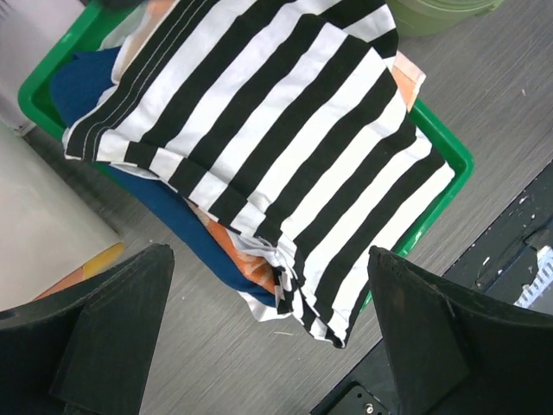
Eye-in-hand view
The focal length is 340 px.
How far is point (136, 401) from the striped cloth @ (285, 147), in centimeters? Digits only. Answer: 20.1
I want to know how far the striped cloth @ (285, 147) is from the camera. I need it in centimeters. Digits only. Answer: 26.8
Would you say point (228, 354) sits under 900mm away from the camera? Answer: yes
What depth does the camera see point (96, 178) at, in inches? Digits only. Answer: 13.8
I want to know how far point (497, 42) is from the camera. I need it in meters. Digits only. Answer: 0.414
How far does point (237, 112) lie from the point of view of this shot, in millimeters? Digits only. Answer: 258
